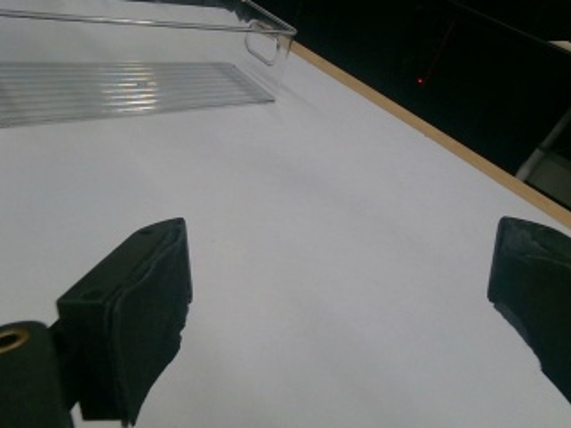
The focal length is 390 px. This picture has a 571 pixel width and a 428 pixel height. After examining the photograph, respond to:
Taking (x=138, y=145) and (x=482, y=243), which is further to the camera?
(x=482, y=243)

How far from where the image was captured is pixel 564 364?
0.068m

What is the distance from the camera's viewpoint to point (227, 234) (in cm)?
24.2

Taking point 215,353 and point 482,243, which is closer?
point 215,353

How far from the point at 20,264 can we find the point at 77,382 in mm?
159

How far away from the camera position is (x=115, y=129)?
29.6 cm

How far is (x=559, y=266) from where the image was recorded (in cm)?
6.9

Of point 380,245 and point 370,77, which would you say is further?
point 370,77

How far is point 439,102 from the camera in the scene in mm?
1741

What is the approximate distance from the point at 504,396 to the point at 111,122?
0.317 m

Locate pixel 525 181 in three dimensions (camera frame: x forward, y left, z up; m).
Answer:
(1.483, -0.953, 0.131)

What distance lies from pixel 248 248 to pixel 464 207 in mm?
217

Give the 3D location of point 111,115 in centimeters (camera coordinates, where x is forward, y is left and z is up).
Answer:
(30.8, 13.5, 7.7)

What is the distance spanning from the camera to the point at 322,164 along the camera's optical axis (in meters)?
0.336

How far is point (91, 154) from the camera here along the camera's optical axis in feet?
0.877

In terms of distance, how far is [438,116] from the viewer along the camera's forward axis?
174.8 cm

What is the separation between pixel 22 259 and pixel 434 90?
187.8 centimetres

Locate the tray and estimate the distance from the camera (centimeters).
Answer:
(107, 81), 34.4 centimeters
